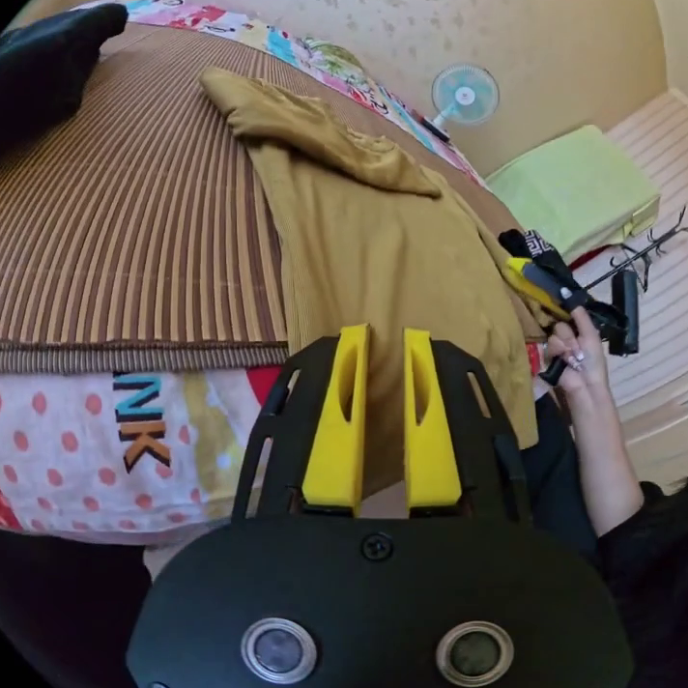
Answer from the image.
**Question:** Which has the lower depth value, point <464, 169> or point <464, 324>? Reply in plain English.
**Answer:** Of the two, point <464, 169> and point <464, 324>, the one nearest the camera is point <464, 324>.

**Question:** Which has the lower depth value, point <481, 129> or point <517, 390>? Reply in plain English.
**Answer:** Of the two, point <481, 129> and point <517, 390>, the one nearest the camera is point <517, 390>.

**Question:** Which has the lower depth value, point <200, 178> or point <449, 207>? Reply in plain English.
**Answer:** Of the two, point <200, 178> and point <449, 207>, the one nearest the camera is point <200, 178>.

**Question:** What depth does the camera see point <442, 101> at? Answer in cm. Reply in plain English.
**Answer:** Relative to the camera, point <442, 101> sits at a depth of 121.4 cm.

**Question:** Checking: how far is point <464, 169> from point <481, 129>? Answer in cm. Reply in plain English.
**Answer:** Going straight from point <464, 169> to point <481, 129> covers 110.8 cm.

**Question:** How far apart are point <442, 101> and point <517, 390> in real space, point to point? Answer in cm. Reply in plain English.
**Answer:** A string stretched from point <442, 101> to point <517, 390> would measure 182.7 cm.

